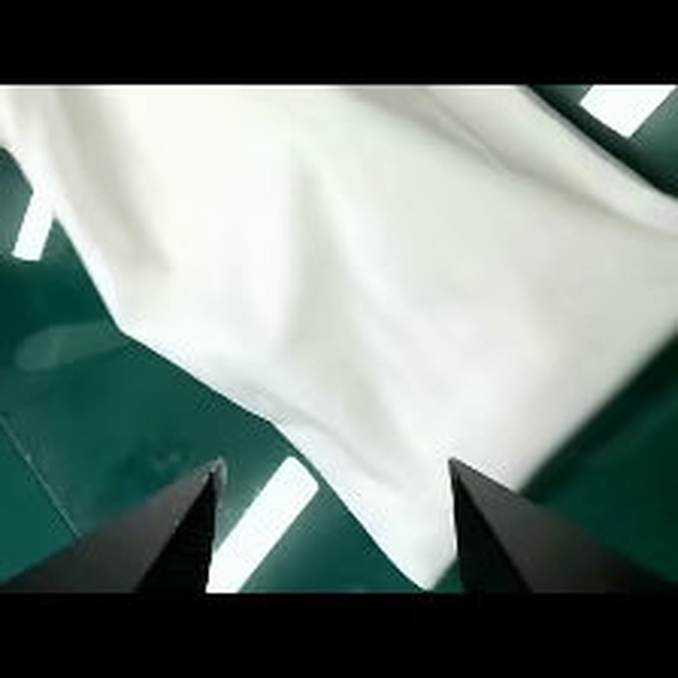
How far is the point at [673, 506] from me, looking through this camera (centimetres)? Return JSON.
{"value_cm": 20.3}
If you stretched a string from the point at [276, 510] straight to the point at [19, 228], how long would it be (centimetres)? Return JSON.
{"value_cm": 21.5}
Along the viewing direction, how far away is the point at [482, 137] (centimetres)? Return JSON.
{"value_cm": 21.2}
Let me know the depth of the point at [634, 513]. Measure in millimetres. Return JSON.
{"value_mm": 211}
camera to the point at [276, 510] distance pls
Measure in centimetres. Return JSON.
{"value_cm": 30.9}
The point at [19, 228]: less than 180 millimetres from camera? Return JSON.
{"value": false}
